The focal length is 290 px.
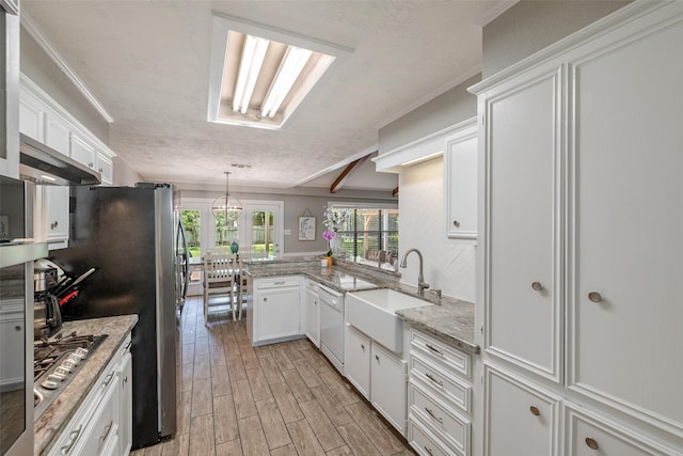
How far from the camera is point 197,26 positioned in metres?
1.44

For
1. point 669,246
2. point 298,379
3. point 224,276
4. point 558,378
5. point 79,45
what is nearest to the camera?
point 669,246

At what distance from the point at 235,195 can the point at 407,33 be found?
233 inches

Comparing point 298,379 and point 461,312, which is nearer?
point 461,312

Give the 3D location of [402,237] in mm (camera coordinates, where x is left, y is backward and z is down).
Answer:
(-623, -2953, 97)

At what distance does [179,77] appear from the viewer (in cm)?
193

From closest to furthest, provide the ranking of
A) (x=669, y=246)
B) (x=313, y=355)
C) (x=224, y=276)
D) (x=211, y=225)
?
(x=669, y=246), (x=313, y=355), (x=224, y=276), (x=211, y=225)

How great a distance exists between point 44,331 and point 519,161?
2447 mm

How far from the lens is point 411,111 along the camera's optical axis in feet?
8.00

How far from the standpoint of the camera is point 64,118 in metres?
1.82

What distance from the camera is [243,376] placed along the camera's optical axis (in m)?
2.87

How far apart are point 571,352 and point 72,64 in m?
2.94

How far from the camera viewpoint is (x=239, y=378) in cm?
284

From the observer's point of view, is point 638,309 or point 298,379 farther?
point 298,379

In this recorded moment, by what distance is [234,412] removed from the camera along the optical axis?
91.3 inches

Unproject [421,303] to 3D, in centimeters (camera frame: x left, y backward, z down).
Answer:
(-66, -240, 63)

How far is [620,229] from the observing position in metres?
0.93

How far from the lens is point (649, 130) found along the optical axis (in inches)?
34.3

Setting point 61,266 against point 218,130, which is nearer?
point 61,266

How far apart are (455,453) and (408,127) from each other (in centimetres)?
227

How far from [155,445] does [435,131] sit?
2.95 metres

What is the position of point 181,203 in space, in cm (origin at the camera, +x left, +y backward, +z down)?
(342, -623, -53)

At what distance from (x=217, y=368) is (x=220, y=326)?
4.73ft
